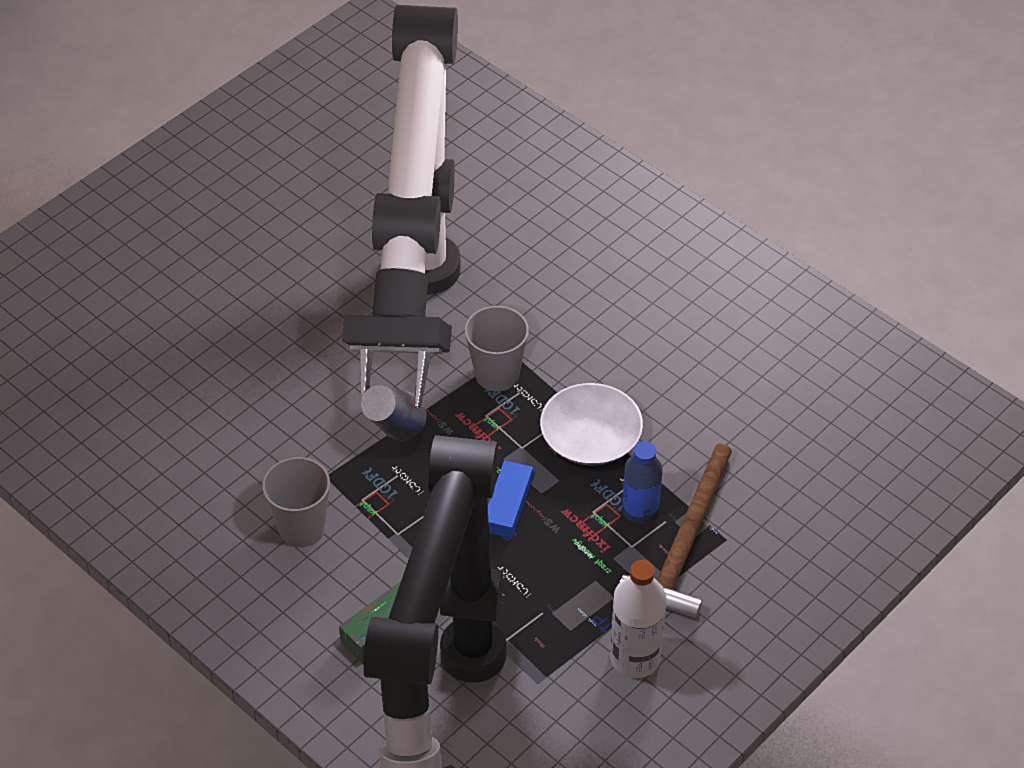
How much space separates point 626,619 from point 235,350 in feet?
2.613

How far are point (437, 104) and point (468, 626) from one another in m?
0.738

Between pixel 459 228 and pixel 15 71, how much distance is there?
1.731 meters

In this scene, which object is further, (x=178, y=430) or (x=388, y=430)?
(x=178, y=430)

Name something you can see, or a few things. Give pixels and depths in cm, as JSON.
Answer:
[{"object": "hammer", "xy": [690, 533], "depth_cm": 287.7}, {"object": "cup", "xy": [496, 346], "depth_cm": 308.8}]

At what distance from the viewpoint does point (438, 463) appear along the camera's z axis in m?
2.383

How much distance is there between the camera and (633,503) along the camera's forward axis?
9.468 feet

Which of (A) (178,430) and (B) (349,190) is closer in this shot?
(A) (178,430)

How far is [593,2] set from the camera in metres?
4.759

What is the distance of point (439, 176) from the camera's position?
303.6 centimetres

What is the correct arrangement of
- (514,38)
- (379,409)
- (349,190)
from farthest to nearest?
(514,38)
(349,190)
(379,409)

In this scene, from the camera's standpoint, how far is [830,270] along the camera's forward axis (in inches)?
166.83

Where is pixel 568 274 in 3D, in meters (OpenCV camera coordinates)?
(0.086, -0.167, 3.214)

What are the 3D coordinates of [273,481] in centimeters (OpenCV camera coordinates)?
(-32.3, 13.2, 286.2)

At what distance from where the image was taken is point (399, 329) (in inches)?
111.23

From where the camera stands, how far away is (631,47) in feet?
15.298

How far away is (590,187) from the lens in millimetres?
3333

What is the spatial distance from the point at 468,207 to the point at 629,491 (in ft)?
2.120
